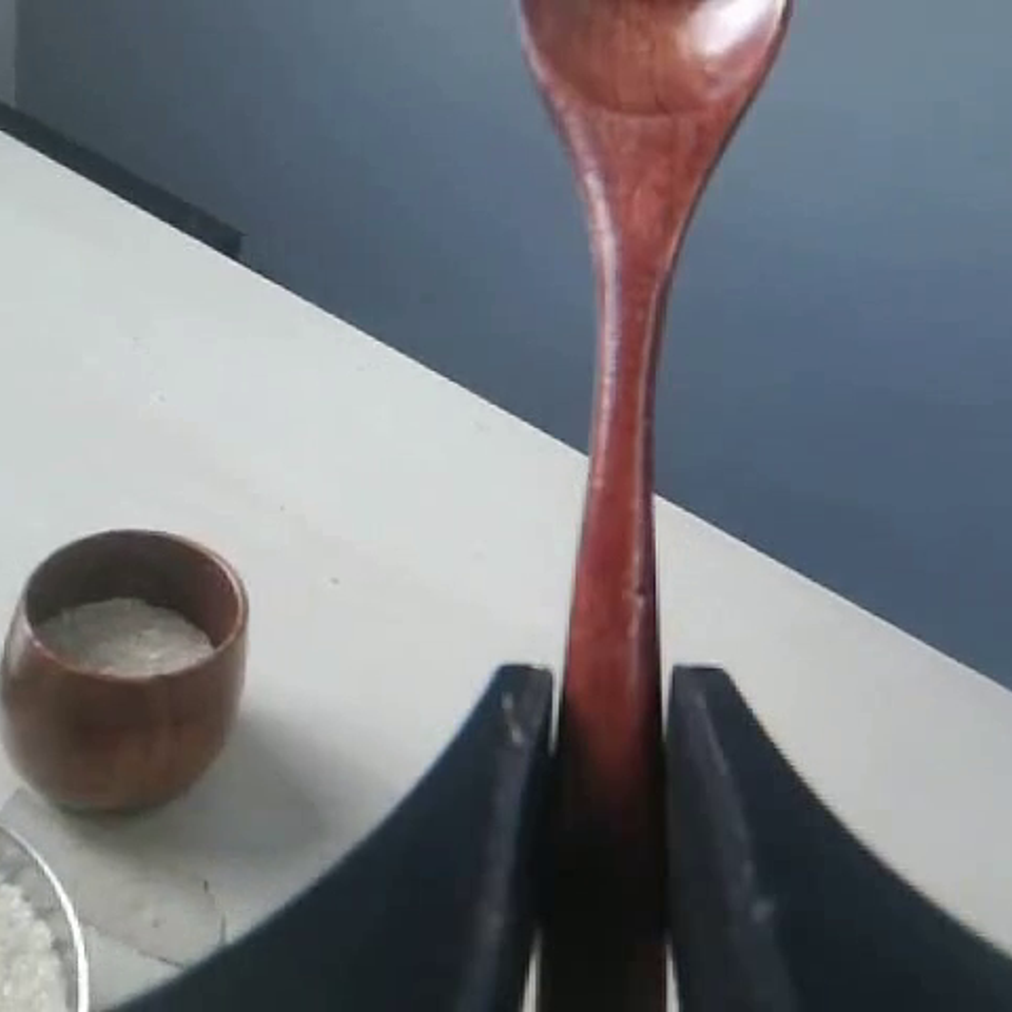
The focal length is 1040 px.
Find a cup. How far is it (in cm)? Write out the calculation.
Pixel: (121, 696)
Opposite edges: (123, 530), (123, 812)
Size in the image = 812 - 530 = 282 px
Actual size ~ 9.3 cm
Distance from the camera = focal length * actual size / size in the image = 1040 * 9.3 / 282 = 34.3 cm
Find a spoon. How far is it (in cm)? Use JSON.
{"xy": [616, 466], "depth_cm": 11.6}
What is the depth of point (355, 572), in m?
0.494
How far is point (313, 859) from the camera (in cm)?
37.6
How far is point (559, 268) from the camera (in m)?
0.887
